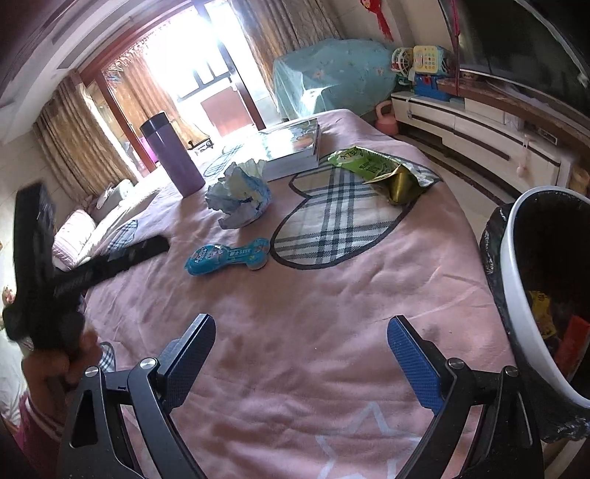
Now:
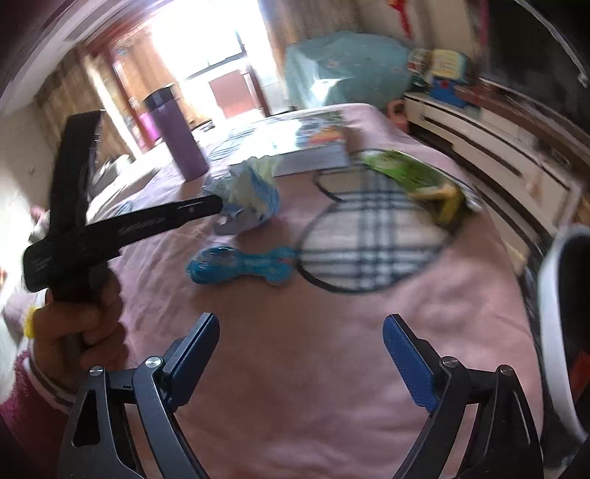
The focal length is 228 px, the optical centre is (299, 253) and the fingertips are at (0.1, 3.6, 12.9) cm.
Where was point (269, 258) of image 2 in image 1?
[250, 249]
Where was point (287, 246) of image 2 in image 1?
[264, 238]
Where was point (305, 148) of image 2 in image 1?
[282, 156]
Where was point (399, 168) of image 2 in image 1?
[357, 162]
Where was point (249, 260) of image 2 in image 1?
[234, 252]
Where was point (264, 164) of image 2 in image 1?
[252, 168]
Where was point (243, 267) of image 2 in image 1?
[229, 258]
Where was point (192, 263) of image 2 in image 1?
[189, 259]
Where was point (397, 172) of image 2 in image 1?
[355, 165]
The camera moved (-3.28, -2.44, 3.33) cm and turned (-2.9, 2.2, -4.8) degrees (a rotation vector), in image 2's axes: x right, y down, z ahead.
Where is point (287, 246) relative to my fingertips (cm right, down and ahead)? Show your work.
Same point in image 1: (264, 238)
Lens distortion: small
With the camera's turn undone = (264, 238) rotated by (2.9, -2.2, 4.8) degrees = (257, 223)
Shift in x = 257 - 287 = -30 px
Pixels from centre = 257 - 299 = -42 px
Depth = (focal length * move right - pixels from centre * move ahead) / shift = (228 * (-3.28) - (-42) * 3.33) / (-30) = (-747.84 - (-139.86)) / (-30) = -607.98 / (-30) = 20.3 cm
Right of the camera = (x - centre x) * depth / focal length = (287 - 299) * 20.3 / 228 = -1.1 cm
Down from the camera = (y - centre y) * depth / focal length = (246 - 253) * 20.3 / 228 = -0.6 cm
From the fingertips = (right, down, depth) - fingertips = (-1.1, -0.6, 20.3) - (0.1, 3.6, 12.9) = (-1.2, -4.2, 7.4) cm
If I closed now, would that point be between the fingertips? no
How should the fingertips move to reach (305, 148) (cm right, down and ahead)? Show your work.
Same point in image 1: (282, 156)
Lens distortion: too large to triangulate
Estimated depth ~ 26.4 cm
Right of the camera ~ 0.7 cm
Down from the camera ~ -13.1 cm
From the fingertips = (right, down, depth) - fingertips = (0.7, -13.1, 26.4) - (0.1, 3.6, 12.9) = (0.6, -16.7, 13.5) cm
If I closed now, would that point be between the fingertips? no
